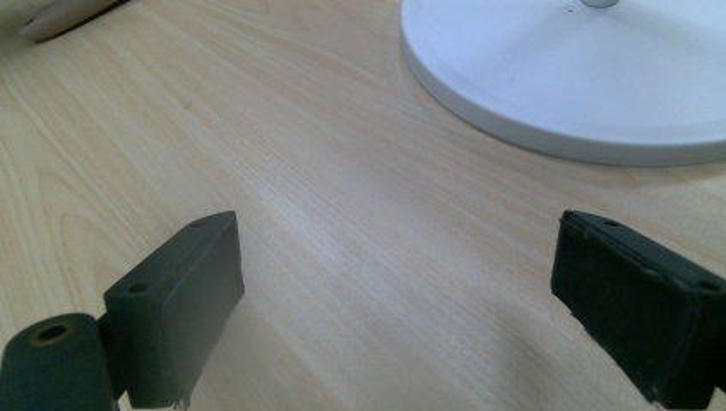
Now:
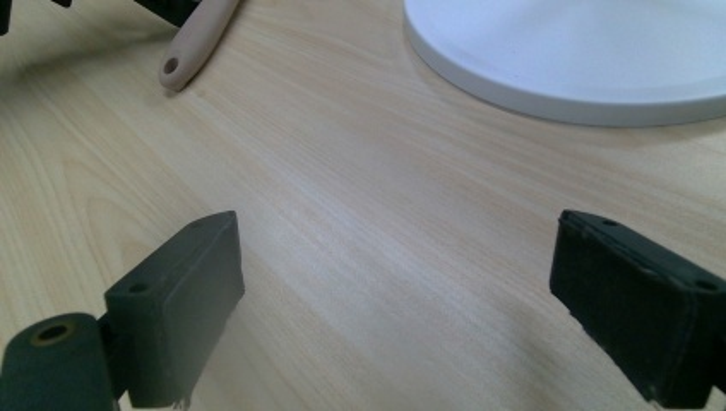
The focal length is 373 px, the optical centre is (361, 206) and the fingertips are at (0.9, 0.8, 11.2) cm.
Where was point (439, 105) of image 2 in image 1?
[433, 131]
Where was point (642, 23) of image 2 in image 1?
[643, 58]
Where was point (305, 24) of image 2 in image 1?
[298, 35]
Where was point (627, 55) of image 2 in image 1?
[627, 92]
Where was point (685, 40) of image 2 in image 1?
[687, 79]
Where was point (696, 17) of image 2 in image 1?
[698, 56]
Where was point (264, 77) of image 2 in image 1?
[253, 91]
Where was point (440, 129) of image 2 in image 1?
[434, 158]
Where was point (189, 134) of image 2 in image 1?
[172, 150]
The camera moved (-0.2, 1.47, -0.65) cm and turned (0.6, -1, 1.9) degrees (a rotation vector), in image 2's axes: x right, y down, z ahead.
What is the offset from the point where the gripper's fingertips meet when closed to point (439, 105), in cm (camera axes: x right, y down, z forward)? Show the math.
Same point in image 1: (433, 131)
Lens distortion: small
Corrected for the turn = (433, 131) rotated by (-0.6, 1, -1.9) degrees = (437, 132)
Disparity in y = 132 - 105 = 27 px
Pixels from centre = 132 - 206 = -74 px
Depth = (focal length * move down - pixels from centre * move ahead) / disparity = (373 * 1.47 - (-74) * (-0.65)) / 27 = (548.31 - 48.1) / 27 = 500.21 / 27 = 18.5 cm
Right of the camera = (x - centre x) * depth / focal length = (439 - 361) * 18.5 / 373 = 3.9 cm
Down from the camera = (y - centre y) * depth / focal length = (105 - 206) * 18.5 / 373 = -5.0 cm
Offset = (right, down, depth) - fingertips = (3.9, -5.0, 18.5) - (0.9, 0.8, 11.2) = (3.0, -5.8, 7.3) cm
Between the fingers? no
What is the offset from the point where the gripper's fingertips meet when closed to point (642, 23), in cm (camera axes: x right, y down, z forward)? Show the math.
Same point in image 1: (643, 58)
Lens distortion: small
Corrected for the turn = (643, 58) rotated by (-0.6, 1, -1.9) degrees = (647, 51)
Disparity in y = 51 - 23 = 28 px
Pixels from centre = 51 - 206 = -155 px
Depth = (focal length * move down - pixels from centre * move ahead) / disparity = (373 * 1.47 - (-155) * (-0.65)) / 28 = (548.31 - 100.75) / 28 = 447.56 / 28 = 16.0 cm
Right of the camera: about 12.2 cm
Down from the camera: about -8.0 cm
Offset = (right, down, depth) - fingertips = (12.2, -8.0, 16.0) - (0.9, 0.8, 11.2) = (11.3, -8.8, 4.8) cm
Between the fingers? no
